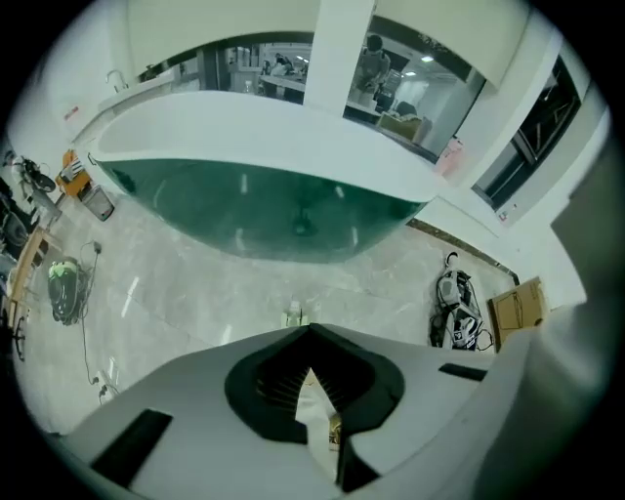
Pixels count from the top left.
Tell me the distance between the camera and the tub @ (264, 185). (in centimetres) Round it.
Answer: 26 cm
Ranking pixel (354, 219) and pixel (195, 292) by distance from the camera, which comes out farther?
Answer: Pixel (195, 292)
Are the camera and pixel (277, 174) less than 20 cm apart?
Answer: No
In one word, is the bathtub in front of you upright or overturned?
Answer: Upright
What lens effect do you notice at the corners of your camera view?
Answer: dark, rounded fisheye corners
Given pixel (223, 191) and pixel (252, 272), return the one closer to the camera.
Answer: Pixel (223, 191)
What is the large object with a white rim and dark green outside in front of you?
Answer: a bathtub
